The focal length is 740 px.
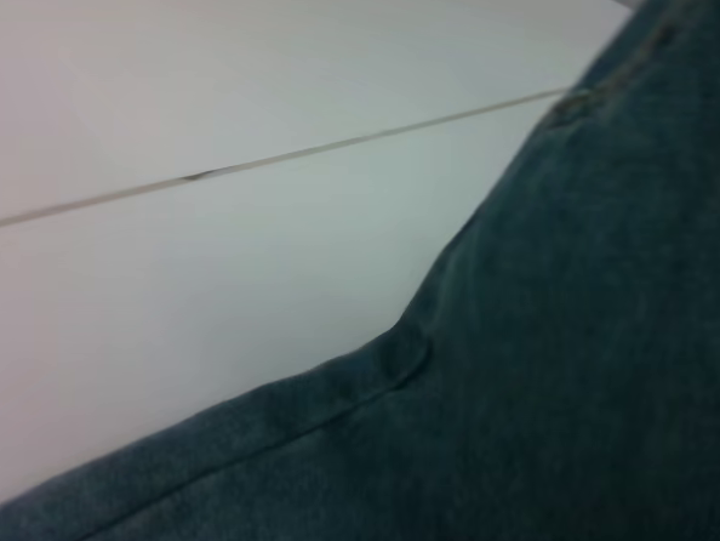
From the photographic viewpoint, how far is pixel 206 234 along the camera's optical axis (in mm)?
308

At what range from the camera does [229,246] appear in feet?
1.000

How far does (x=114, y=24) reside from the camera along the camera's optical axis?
0.442 metres

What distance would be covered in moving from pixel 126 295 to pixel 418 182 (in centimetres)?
16.0

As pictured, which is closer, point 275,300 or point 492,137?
point 275,300

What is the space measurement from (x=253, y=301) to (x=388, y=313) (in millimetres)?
53

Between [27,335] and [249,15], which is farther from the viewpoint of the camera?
[249,15]

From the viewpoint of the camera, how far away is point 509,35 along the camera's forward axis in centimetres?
54.6

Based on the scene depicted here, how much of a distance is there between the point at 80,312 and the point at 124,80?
17.6cm

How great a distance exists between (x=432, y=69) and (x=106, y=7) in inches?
8.08

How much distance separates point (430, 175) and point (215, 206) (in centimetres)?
11.5

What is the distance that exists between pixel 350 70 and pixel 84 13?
0.531 feet

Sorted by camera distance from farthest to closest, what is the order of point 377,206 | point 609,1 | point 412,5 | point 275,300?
1. point 609,1
2. point 412,5
3. point 377,206
4. point 275,300

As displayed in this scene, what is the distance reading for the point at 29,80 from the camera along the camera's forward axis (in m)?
0.376

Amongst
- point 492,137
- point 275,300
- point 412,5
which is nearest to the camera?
point 275,300

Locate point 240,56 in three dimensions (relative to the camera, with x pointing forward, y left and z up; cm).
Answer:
(44.1, 7.1, 12.7)

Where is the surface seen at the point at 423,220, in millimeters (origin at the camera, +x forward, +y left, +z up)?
(346, -30, 24)

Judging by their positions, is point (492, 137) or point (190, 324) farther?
point (492, 137)

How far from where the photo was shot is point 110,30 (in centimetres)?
43.4

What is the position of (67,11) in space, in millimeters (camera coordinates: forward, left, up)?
(444, 174, 154)

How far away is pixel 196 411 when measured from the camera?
23.8 cm

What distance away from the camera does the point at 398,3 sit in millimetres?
558

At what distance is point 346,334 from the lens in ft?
0.913
